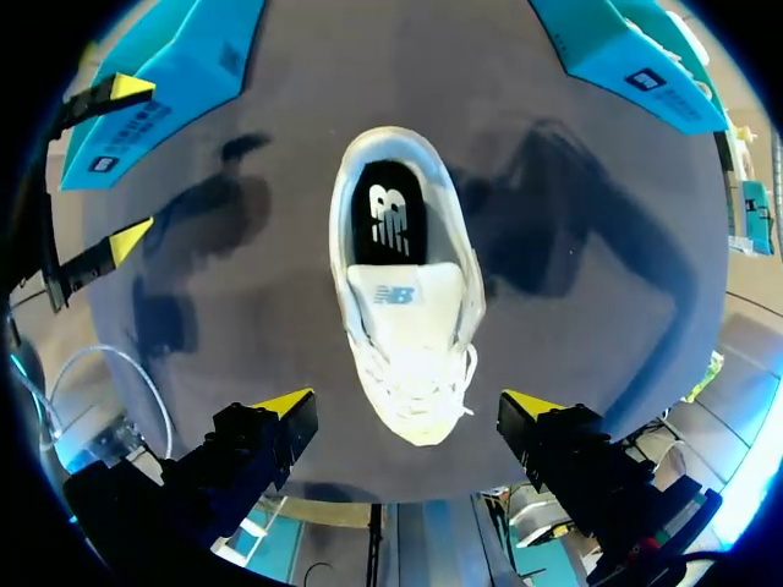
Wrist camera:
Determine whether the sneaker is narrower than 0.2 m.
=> yes
